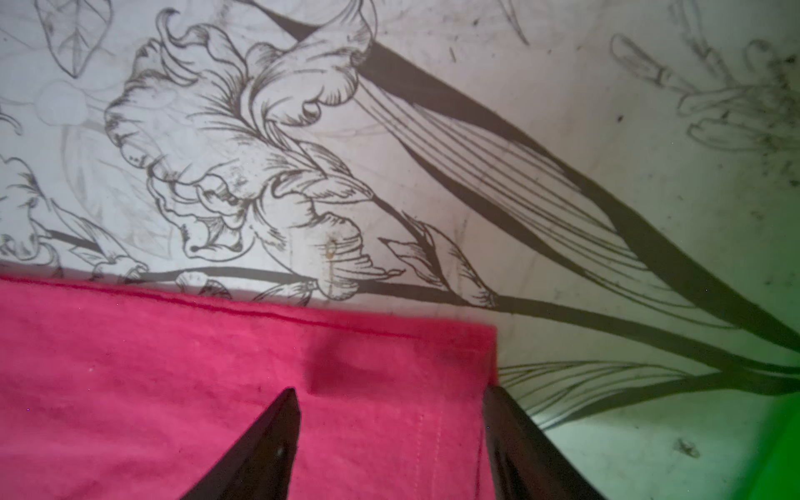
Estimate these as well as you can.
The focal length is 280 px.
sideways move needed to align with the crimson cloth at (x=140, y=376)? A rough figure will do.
left: 10 cm
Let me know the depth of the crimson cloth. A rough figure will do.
11 cm
